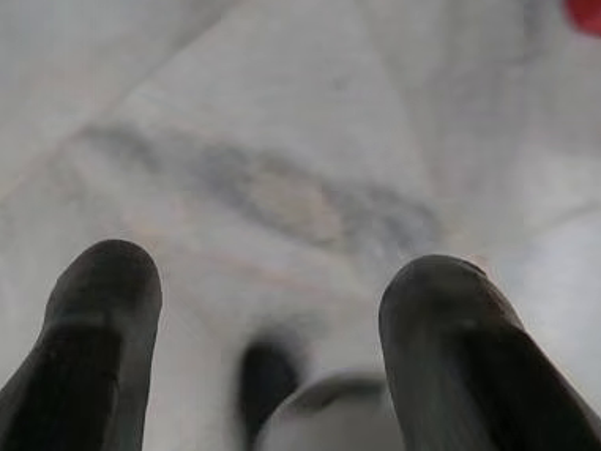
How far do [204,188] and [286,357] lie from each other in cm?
19.0

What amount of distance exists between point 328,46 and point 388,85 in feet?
0.24

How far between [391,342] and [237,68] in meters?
0.60

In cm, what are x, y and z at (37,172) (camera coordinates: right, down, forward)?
(-26.8, -5.4, 63.0)

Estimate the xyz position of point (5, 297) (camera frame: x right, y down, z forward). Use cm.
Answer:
(-29.8, 7.2, 61.5)

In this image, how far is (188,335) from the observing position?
0.63 metres

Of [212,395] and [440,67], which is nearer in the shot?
[212,395]

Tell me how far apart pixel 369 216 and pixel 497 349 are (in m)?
0.60

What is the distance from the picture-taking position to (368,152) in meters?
0.67

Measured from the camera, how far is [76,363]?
0.208 ft

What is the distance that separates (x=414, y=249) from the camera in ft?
2.20

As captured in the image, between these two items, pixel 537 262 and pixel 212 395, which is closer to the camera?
pixel 212 395

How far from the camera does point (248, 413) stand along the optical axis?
0.63 meters

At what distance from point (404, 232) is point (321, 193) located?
0.310ft

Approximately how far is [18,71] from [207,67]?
194 mm

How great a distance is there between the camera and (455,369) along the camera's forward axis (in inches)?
2.97

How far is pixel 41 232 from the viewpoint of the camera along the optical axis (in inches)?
24.61

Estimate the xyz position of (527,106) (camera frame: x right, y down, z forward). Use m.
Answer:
(0.233, -0.122, 0.704)

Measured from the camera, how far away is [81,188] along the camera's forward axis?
634 mm

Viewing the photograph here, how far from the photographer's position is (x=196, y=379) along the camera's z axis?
627 mm
